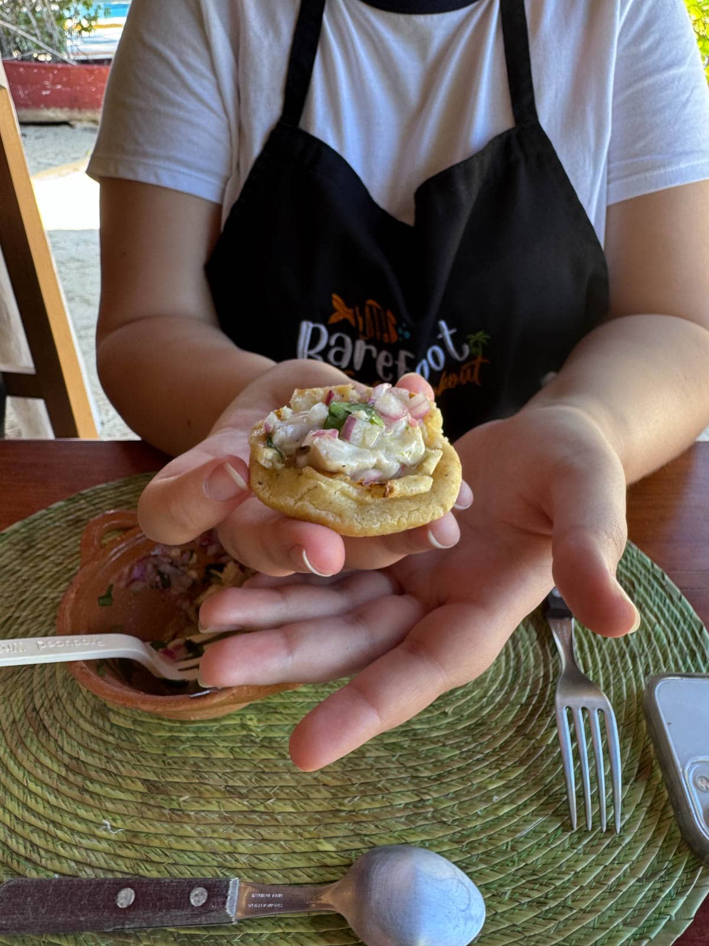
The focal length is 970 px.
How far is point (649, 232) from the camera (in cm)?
52.1
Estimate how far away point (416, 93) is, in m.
0.527
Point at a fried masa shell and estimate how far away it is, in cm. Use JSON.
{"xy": [357, 496], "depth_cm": 34.9}
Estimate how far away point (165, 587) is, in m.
0.400
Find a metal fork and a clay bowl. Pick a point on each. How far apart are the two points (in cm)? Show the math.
Metal fork: at (576, 702), depth ≈ 36.5 cm
Clay bowl: at (138, 621), depth ≈ 39.1 cm
Difference across the image ≈ 17.3 cm
Depth difference = 39.1 - 36.5 = 2.6 cm
Total distance = sqrt(difference across the image^2 + depth difference^2) = sqrt(17.3^2 + 2.6^2) = 17.5 cm
